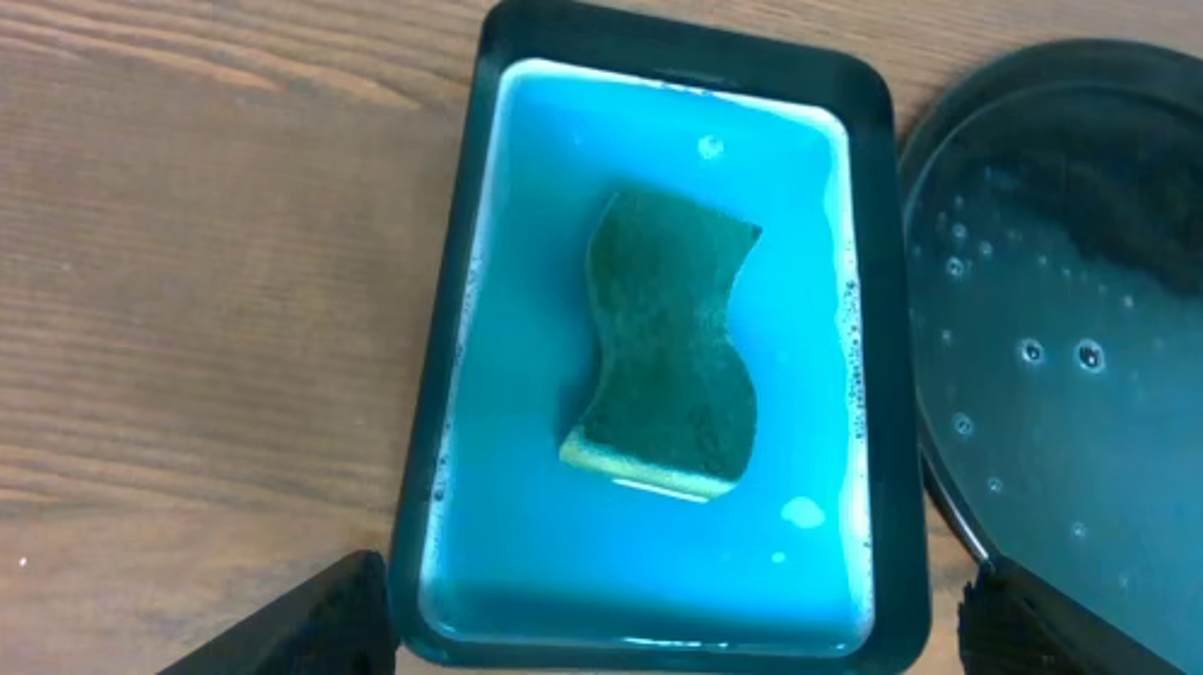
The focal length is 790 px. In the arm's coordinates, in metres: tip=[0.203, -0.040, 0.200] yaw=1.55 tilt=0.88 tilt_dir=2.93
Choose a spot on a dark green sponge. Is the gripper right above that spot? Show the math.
Dark green sponge: pixel (661, 435)
Where the gripper would land: (544, 634)
Error right in the picture: about 0.036 m
Error up in the picture: about 0.068 m
Picture right, in the arm's axes = (cos(yaw), sin(yaw)) = (cos(1.55), sin(1.55)) = (0.021, 1.000)
Picture up, in the arm's axes = (-sin(yaw), cos(yaw)) = (-1.000, 0.021)
Move = error right * picture right + error up * picture up = 0.036 * (0.021, 1.000) + 0.068 * (-1.000, 0.021) = (-0.067, 0.037) m
Goal = tip + move = (0.203, -0.040) + (-0.067, 0.037) = (0.136, -0.003) m
Length of the move = sqrt((-0.067)^2 + 0.037^2) = 0.077 m
Lined up (within 0.02 m)? 0.077 >= 0.02, so no
